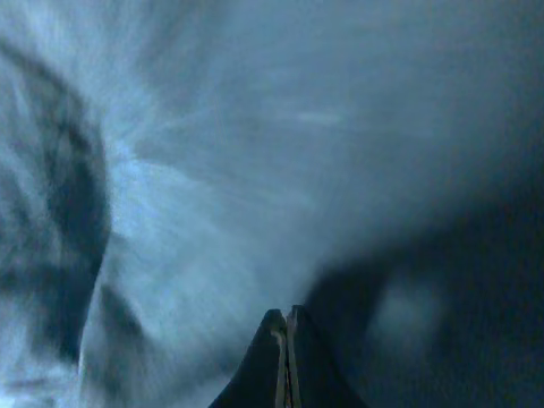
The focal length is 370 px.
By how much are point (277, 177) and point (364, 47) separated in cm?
4.8

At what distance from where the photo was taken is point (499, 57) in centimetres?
8.8

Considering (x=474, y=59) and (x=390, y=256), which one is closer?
(x=474, y=59)

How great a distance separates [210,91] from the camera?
0.127 meters

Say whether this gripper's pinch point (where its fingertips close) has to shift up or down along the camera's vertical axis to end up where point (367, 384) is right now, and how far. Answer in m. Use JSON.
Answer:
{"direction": "down", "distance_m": 0.028}

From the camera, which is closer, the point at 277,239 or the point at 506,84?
the point at 506,84

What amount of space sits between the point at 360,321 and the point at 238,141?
74mm

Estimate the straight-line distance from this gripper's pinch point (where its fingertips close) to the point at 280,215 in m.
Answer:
0.045

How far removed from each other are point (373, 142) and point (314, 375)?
0.224ft

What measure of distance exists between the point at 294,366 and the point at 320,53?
8.5cm

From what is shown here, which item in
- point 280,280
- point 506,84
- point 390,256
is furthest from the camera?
point 280,280

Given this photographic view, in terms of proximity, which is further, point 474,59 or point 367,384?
point 367,384

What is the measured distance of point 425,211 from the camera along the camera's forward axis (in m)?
0.104

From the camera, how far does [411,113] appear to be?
10.0 cm

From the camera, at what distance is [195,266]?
0.155 metres

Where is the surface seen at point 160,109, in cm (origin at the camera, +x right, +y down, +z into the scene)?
(-4.3, -3.6, 14.2)

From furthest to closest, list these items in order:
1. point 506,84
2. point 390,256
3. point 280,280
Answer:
point 280,280
point 390,256
point 506,84

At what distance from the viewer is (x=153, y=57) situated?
0.135 m

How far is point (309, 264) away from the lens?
12.7cm

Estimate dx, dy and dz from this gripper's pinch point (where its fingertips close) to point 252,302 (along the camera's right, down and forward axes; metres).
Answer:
(-0.010, 0.003, 0.047)

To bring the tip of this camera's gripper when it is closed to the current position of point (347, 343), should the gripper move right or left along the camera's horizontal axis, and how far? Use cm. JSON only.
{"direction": "right", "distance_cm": 2.3}

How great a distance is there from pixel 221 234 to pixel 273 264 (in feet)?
0.080

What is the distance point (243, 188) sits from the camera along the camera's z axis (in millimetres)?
132

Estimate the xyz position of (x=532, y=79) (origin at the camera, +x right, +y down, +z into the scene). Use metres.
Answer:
(0.063, -0.030, 0.086)

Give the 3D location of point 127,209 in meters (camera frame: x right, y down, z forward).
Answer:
(-0.066, 0.002, 0.171)

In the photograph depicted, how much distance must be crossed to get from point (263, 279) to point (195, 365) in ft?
0.184

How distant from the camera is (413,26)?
0.095 metres
